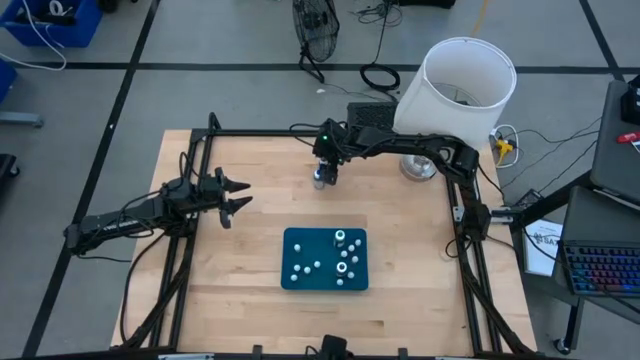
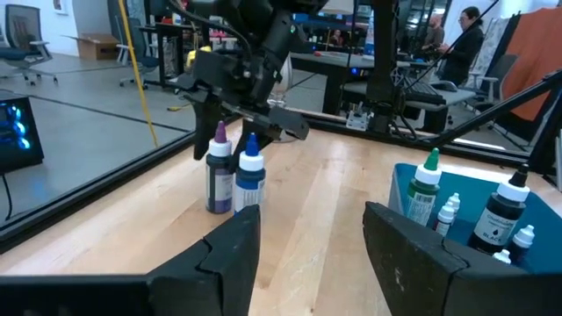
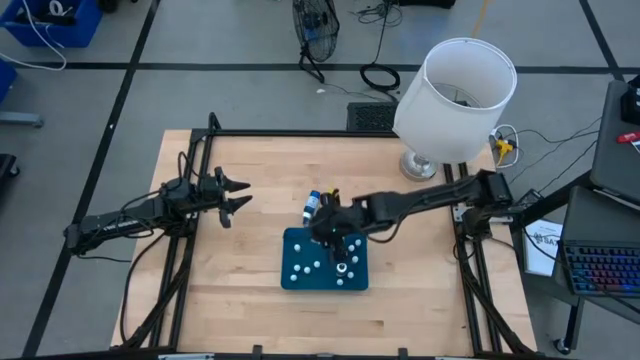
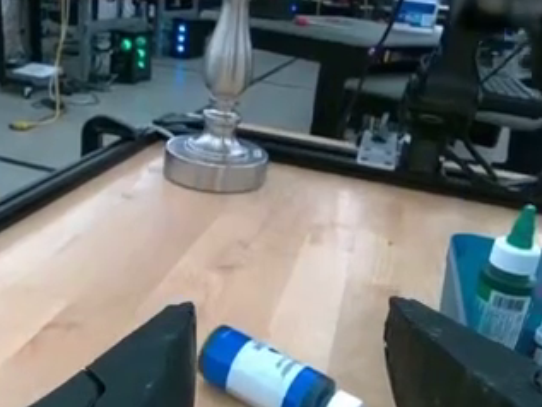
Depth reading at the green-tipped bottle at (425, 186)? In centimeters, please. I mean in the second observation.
Roughly 33 centimetres.
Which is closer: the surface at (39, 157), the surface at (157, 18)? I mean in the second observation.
The surface at (39, 157) is closer to the camera.
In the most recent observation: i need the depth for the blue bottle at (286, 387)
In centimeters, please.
It's about 29 centimetres away.
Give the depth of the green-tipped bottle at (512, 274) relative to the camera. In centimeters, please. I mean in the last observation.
About 34 centimetres.
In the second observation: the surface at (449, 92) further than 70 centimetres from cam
yes
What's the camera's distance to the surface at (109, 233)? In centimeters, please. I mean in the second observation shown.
It's about 31 centimetres away.
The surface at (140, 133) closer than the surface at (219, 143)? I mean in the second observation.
no
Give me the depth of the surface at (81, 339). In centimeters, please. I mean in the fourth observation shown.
35 centimetres.
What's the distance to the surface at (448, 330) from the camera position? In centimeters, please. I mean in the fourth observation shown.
About 9 centimetres.
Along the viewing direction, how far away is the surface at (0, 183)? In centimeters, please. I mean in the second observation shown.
Around 167 centimetres.
